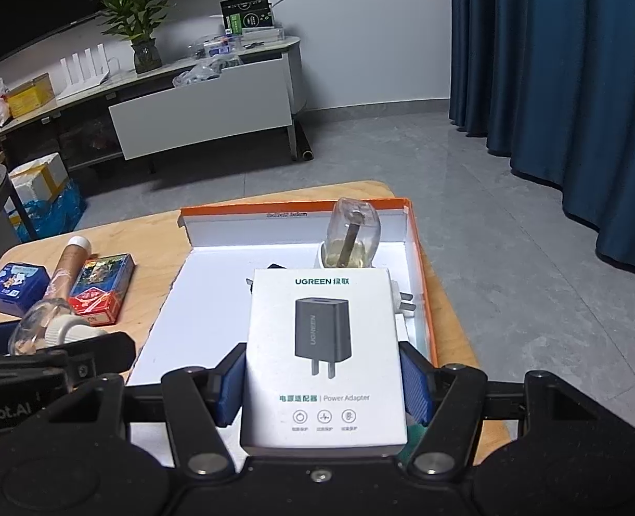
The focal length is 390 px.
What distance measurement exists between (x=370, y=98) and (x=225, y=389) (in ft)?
5.910

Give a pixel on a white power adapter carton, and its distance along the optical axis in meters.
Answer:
(324, 352), 0.127 meters

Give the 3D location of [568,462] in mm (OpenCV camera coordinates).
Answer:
(42, 34, 48)

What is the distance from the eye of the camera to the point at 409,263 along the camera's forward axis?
13.17 inches

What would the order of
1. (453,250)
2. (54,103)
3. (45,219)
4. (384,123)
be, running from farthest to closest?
(384,123) > (54,103) > (45,219) > (453,250)

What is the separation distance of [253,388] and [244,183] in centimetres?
129.5

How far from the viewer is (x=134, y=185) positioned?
145.9 centimetres

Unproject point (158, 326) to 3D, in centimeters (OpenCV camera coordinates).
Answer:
(-13.9, 6.0, 31.7)

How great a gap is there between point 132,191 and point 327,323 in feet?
5.009

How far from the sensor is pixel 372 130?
1632 mm

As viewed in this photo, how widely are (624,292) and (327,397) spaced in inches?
40.07

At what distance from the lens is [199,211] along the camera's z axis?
377mm

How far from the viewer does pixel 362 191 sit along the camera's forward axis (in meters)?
0.461

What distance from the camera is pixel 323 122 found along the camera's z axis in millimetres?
1748

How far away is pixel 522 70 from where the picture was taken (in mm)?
1068

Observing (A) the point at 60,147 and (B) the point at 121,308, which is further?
(A) the point at 60,147

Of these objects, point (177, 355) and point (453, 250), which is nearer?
point (177, 355)

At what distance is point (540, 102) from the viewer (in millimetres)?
1034
